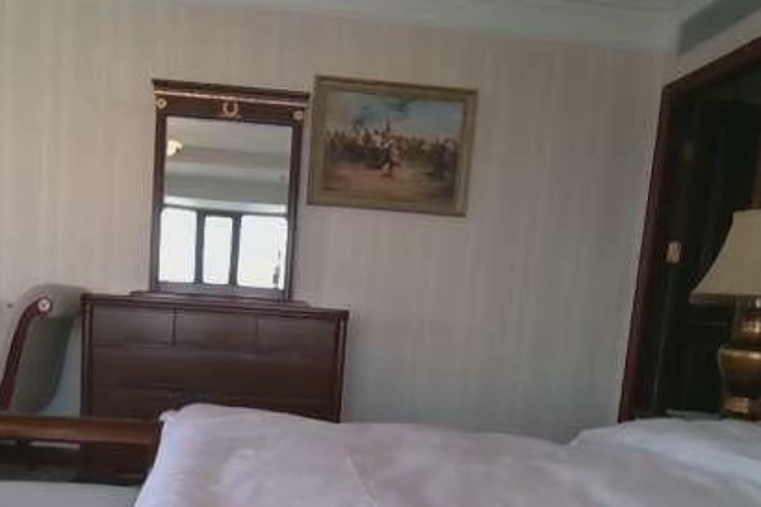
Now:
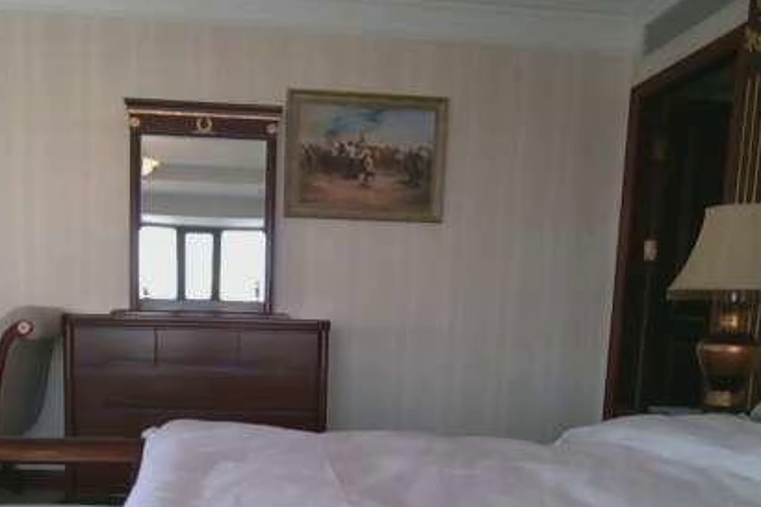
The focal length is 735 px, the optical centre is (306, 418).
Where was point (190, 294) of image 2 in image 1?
[208, 278]
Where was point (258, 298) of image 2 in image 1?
[277, 284]
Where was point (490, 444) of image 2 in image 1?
[507, 442]
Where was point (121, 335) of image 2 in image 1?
[139, 316]
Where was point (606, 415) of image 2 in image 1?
[621, 416]
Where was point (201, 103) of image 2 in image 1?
[229, 86]
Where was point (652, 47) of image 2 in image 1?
[687, 45]
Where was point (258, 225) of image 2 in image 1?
[280, 212]
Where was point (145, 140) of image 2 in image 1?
[171, 122]
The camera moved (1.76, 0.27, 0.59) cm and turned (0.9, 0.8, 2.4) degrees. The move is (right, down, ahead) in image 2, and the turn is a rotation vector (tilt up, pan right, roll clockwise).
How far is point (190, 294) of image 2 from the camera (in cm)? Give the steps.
In image 1: (208, 278)
Lens distortion: small
With the camera's turn undone = (208, 278) rotated by (-0.9, -0.8, -2.4) degrees = (192, 294)
Shift in x = 192 - 190 = 2 px, too small to triangulate
Depth ≈ 358.3 cm
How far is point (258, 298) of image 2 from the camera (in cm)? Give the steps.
In image 1: (277, 284)
Lens distortion: small
With the camera's turn undone = (277, 284) rotated by (-0.9, -0.8, -2.4) degrees = (261, 297)
Shift in x = 261 - 258 = 3 px, too small to triangulate
Depth ≈ 361.1 cm
